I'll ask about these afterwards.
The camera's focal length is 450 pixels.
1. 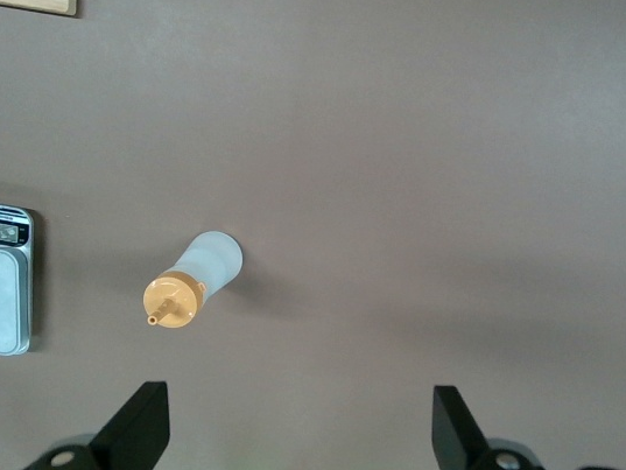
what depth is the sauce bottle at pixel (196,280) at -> It's roughly 0.457 m from the lens.
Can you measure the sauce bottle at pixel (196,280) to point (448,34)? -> Best guess: 0.392 m.
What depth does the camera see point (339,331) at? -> I'd say 0.607 m.
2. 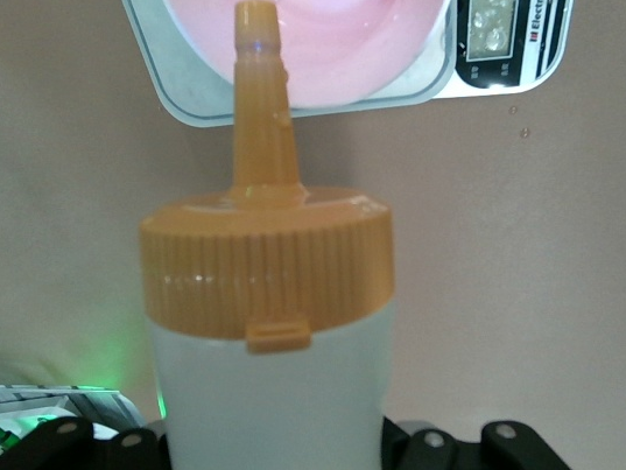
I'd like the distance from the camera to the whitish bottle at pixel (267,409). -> It's roughly 0.084 m from the lens.
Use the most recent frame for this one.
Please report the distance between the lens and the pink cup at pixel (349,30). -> About 0.196 m from the camera.
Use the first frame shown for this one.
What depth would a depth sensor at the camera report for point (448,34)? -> Point (448,34) sits about 0.510 m away.
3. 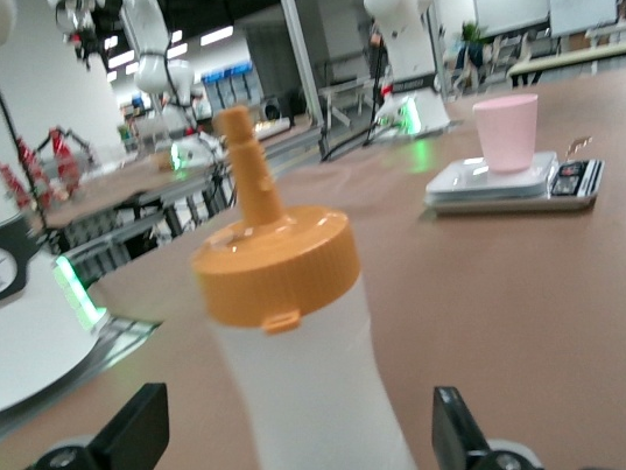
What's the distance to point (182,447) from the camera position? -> 0.300 m or so.
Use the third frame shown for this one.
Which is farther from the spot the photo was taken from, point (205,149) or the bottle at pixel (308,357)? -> Point (205,149) is further away.
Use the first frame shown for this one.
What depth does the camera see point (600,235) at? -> Somewhere near 0.550 m.
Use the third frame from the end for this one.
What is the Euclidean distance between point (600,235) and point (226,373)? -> Straight line: 0.527 m.
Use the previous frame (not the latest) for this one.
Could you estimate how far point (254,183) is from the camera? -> About 0.257 m.
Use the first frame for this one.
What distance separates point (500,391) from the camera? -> Point (500,391) sits about 0.611 m away.
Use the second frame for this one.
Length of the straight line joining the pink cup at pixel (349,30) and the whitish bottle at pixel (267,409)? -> It comes to 0.167 m.
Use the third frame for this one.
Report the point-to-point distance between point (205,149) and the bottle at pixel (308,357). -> It comes to 1.634 m.
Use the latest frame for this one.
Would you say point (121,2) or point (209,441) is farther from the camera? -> Point (121,2) sits farther back.
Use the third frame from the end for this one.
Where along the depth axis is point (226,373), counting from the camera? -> About 0.635 m.
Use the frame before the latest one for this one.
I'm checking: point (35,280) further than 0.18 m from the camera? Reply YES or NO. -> YES
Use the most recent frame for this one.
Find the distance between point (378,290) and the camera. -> About 0.432 m.
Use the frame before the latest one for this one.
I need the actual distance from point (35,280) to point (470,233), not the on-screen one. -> ~0.352 m
